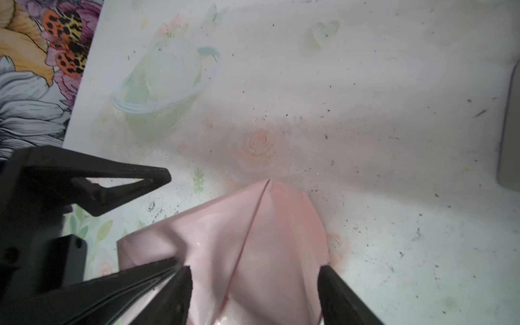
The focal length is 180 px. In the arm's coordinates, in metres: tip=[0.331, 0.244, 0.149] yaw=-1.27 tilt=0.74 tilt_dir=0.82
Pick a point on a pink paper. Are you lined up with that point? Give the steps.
Pink paper: at (250, 240)
Where the gripper would land if lowered vertically: (256, 273)
Gap right in the picture ≈ -0.004 m
Gap up in the picture ≈ 0.015 m
Picture right, in the arm's axes = (cos(yaw), sin(yaw)) = (cos(-1.27), sin(-1.27)) = (0.296, -0.955)
Picture up, in the arm's axes = (-sin(yaw), cos(yaw)) = (0.955, 0.296)
Move = gap right · picture right + gap up · picture up = -0.004 · (0.296, -0.955) + 0.015 · (0.955, 0.296) = (0.013, 0.008) m
New position = tip + move = (0.331, 0.244) + (0.013, 0.008) = (0.344, 0.252) m
Distance to move = √(0.013² + 0.008²) = 0.015 m
Lined up (within 0.02 m)? 0.015 < 0.02, so yes
